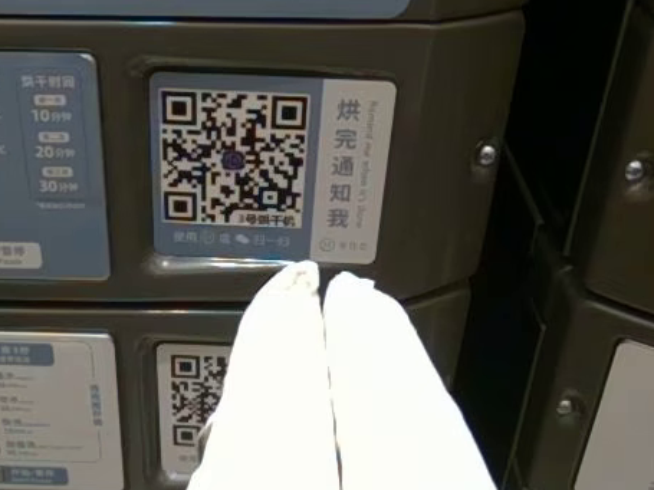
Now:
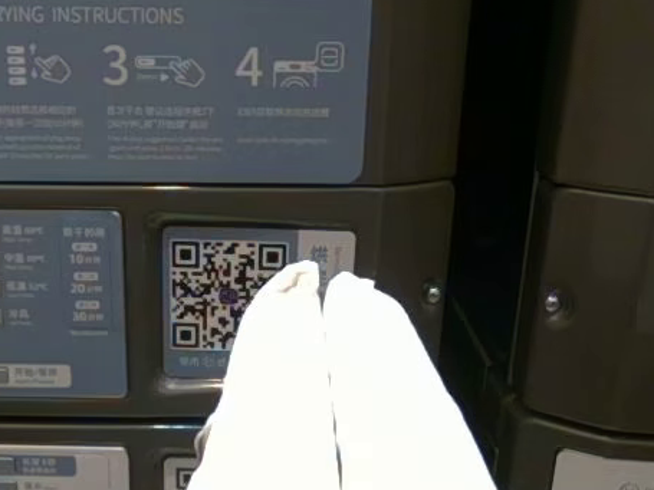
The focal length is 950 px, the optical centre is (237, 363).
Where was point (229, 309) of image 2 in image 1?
[234, 176]
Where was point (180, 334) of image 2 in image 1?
[173, 204]
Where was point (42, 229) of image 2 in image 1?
out of view
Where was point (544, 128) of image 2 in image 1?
out of view
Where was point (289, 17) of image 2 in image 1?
out of view
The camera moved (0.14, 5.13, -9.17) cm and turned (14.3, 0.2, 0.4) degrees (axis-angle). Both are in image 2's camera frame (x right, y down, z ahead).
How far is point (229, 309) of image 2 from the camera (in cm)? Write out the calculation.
Same point in image 1: (234, 176)
Lens distortion: small
With the camera's turn undone = (234, 176) rotated by (-14.3, -0.2, -0.4) degrees = (230, 416)
Parallax in y = 416 - 309 = 107 px
Pixels from centre = 416 - 363 = 53 px
Depth = (focal length · move down - pixels from centre · move ahead) / parallax = (950 · 5.13 - 53 · (-9.17)) / 107 = (4873.5 - (-486.01)) / 107 = 5359.51 / 107 = 50.1 cm
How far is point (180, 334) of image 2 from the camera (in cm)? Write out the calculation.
Same point in image 1: (173, 204)
Lens distortion: small
With the camera's turn undone = (173, 204) rotated by (-14.3, -0.2, -0.4) degrees = (170, 443)
Parallax in y = 443 - 334 = 109 px
Pixels from centre = 443 - 363 = 80 px
Depth = (focal length · move down - pixels from centre · move ahead) / parallax = (950 · 5.13 - 80 · (-9.17)) / 109 = (4873.5 - (-733.6)) / 109 = 5607.1 / 109 = 51.4 cm
